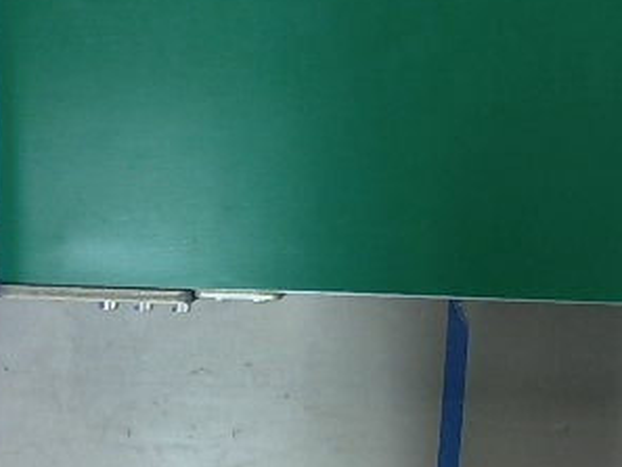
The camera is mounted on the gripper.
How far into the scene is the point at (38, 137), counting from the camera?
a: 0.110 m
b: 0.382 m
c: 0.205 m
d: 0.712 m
b

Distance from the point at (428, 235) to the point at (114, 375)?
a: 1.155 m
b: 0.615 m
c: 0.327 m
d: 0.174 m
d

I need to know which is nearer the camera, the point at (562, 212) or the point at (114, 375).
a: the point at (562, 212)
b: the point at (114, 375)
a

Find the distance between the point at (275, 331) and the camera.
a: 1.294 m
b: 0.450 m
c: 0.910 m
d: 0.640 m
b

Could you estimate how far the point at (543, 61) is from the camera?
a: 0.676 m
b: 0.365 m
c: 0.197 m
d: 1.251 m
b

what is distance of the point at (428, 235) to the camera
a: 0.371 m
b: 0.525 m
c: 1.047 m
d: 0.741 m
a

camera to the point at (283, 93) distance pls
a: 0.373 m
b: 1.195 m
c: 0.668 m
a

